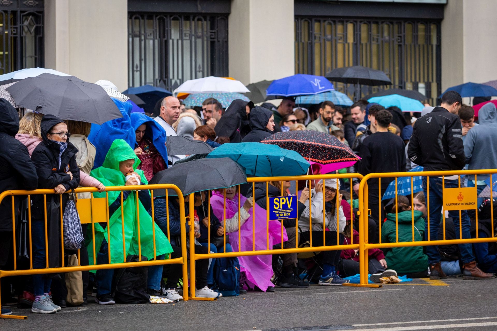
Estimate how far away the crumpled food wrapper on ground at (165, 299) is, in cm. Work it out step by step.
Edge pixels: (149, 300), (177, 300)
Physical span ≈ 29.5 cm
Span in the image = 177 - 149 = 28 px
Focal length ≈ 1490 px
Distance from the camera = focal length * physical span / span in the image = 1490 * 29.5 / 28 = 1569.8 cm
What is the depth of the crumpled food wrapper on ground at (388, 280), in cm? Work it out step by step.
Edge pixels: (380, 281), (400, 279)
Physical span ≈ 24.6 cm
Span in the image = sqrt((400 - 380)^2 + (281 - 279)^2) = 20 px
Distance from the camera = focal length * physical span / span in the image = 1490 * 24.6 / 20 = 1832.7 cm
